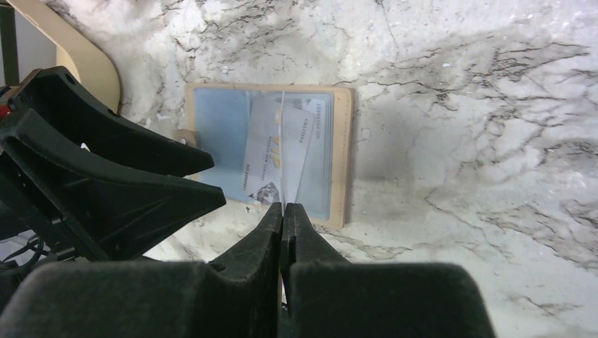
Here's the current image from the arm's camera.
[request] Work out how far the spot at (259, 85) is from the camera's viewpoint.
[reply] 242 mm
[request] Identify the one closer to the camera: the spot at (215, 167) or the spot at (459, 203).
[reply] the spot at (459, 203)
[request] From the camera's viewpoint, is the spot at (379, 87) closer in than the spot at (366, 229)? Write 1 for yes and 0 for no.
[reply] 1
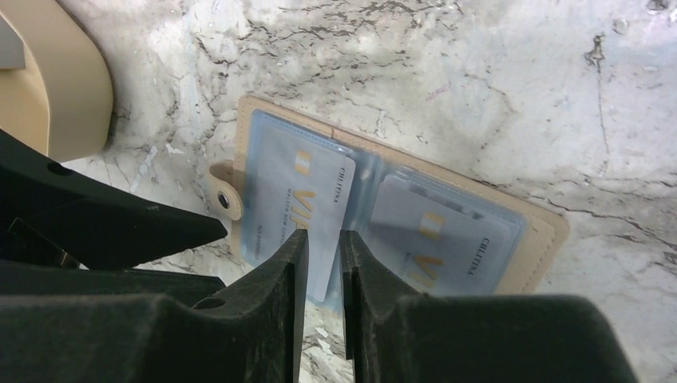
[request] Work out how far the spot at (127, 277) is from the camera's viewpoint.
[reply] 139 mm
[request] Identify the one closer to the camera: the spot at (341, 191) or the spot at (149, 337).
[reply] the spot at (149, 337)
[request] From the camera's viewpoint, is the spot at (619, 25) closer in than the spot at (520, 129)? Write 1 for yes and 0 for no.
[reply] 1
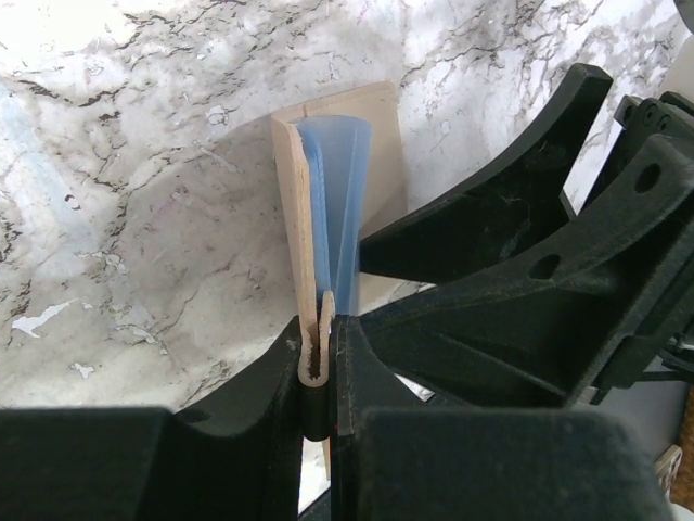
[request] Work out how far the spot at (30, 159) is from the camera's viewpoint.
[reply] 150 mm
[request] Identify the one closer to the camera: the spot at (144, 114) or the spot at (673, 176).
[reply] the spot at (673, 176)
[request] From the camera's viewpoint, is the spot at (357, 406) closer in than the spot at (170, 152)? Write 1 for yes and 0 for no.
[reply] 1
